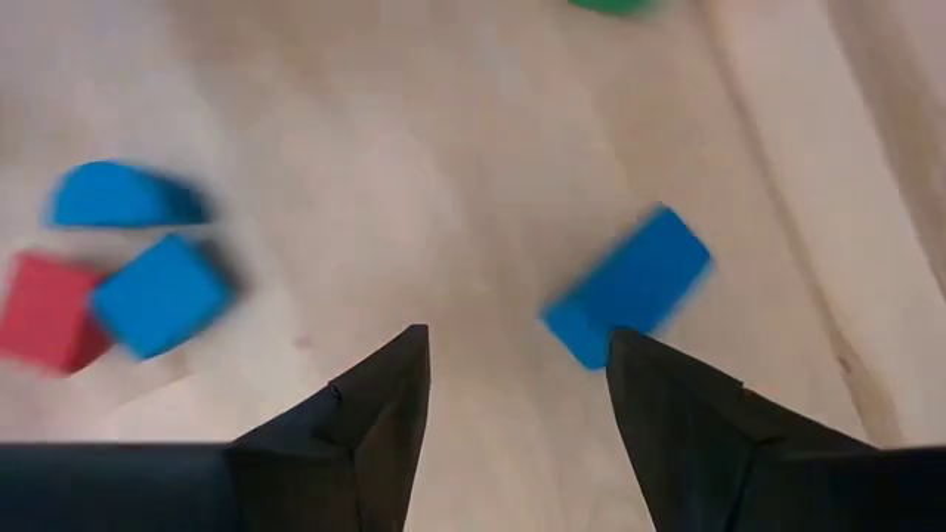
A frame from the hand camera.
Euclidean distance, fingertips → the red block located at [53, 337]?
16.6 centimeters.
how far in front of the tool tip is the blue block located at [628, 294], along the approach
5.7 centimeters.
Is the blue block located at [628, 294] left or right of the robot hand?
Right.
